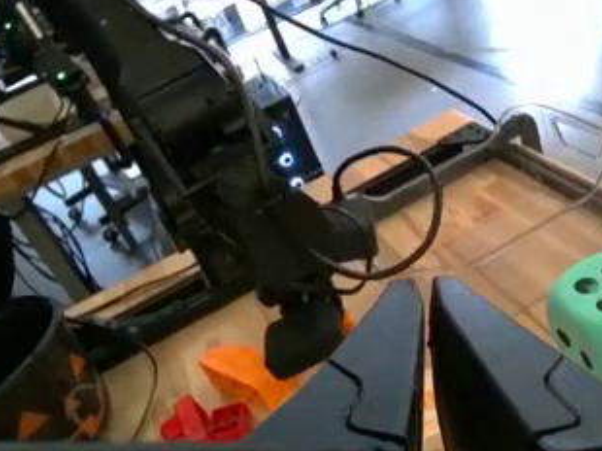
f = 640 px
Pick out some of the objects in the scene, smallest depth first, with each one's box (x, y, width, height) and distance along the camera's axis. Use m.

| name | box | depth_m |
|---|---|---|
| red plastic object | [208, 402, 44, 39] | 0.555 |
| red plastic object | [161, 395, 49, 46] | 0.563 |

